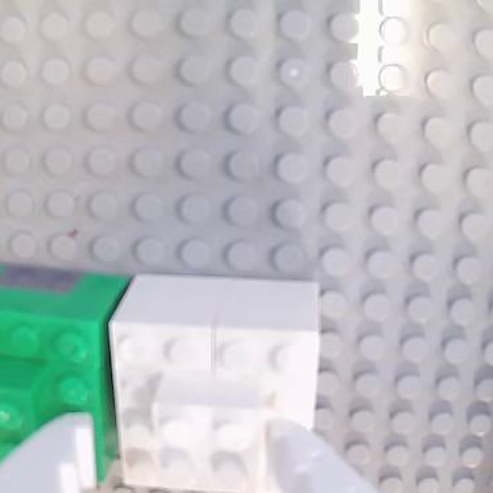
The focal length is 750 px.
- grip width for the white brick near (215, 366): 3 cm
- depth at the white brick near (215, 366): 11 cm
